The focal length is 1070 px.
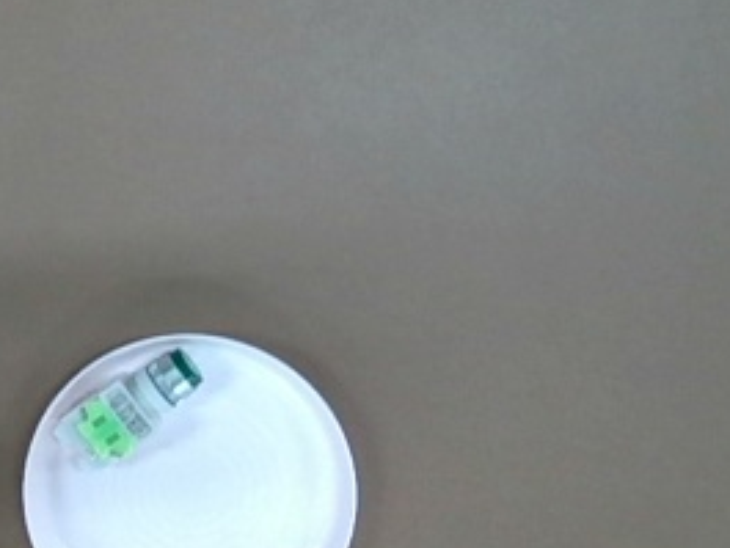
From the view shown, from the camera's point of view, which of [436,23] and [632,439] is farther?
[632,439]

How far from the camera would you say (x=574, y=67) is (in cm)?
59.1

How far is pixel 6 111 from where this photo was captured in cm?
56.0

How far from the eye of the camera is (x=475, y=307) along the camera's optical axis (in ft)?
1.967

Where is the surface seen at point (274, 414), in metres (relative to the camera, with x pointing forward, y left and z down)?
(0.591, 0.051, 0.078)

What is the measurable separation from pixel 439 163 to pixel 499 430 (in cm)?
15.2

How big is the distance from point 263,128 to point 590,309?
204 mm

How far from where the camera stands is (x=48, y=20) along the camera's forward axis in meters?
0.557

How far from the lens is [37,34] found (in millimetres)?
557

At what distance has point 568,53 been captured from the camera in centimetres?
59.0

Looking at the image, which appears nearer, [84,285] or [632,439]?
[84,285]

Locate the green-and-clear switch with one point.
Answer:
[141,408]

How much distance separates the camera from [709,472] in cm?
62.4

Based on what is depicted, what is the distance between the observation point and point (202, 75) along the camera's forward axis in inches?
22.43

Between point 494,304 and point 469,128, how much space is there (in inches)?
3.78

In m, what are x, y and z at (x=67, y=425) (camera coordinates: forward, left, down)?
(0.560, 0.161, 0.082)

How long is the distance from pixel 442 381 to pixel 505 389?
0.035 m
